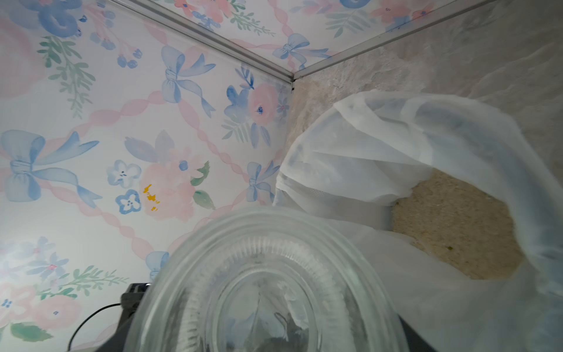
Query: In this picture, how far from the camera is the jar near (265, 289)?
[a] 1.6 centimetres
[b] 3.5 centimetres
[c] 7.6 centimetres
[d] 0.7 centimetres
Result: [c]
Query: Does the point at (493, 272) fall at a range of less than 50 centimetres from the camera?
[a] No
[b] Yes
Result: [b]
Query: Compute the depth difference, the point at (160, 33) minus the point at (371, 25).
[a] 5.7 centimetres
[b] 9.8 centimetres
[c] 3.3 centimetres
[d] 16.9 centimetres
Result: [b]
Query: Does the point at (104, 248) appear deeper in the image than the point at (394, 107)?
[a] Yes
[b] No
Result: [a]
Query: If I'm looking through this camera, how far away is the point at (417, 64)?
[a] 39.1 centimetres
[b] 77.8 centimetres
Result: [a]
